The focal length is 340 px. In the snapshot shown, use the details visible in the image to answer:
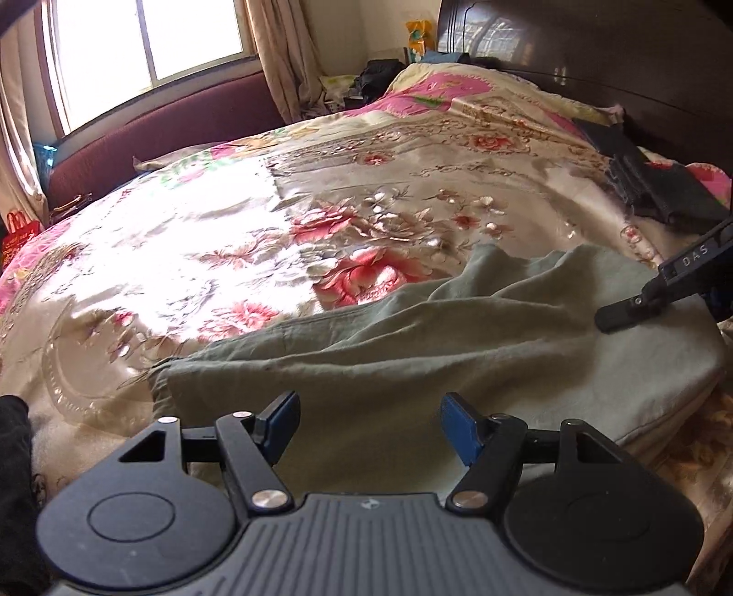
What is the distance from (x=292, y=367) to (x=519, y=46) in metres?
1.355

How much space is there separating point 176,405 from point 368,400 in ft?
0.380

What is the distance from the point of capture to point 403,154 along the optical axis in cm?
63.2

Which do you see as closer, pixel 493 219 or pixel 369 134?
pixel 493 219

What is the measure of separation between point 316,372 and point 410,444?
6.1 centimetres

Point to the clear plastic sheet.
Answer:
[78, 367]

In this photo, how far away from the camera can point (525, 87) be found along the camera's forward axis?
762 mm

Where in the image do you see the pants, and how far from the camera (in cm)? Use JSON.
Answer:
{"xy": [412, 349], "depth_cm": 19.8}

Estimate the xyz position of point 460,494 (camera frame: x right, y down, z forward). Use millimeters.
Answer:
(19, 36, 61)

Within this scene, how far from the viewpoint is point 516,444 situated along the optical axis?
3.18 inches

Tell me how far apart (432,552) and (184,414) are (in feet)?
0.585

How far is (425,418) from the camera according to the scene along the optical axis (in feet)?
0.551

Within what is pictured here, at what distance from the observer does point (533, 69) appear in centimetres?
86.5

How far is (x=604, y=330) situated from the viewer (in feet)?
0.650

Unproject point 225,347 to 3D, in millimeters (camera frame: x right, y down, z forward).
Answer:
(-98, 20, 218)

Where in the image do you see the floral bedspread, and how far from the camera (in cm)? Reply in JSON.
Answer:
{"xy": [229, 239], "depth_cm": 42.2}

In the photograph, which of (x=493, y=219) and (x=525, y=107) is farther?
(x=525, y=107)

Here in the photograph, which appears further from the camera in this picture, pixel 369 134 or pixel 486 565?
pixel 369 134

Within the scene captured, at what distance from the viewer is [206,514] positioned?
0.051 meters

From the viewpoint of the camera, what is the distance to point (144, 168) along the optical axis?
146.3 centimetres
